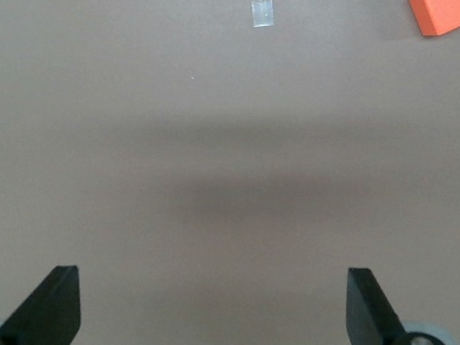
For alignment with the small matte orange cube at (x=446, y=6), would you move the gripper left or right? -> Right
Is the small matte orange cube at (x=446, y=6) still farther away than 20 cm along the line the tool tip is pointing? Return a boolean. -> True
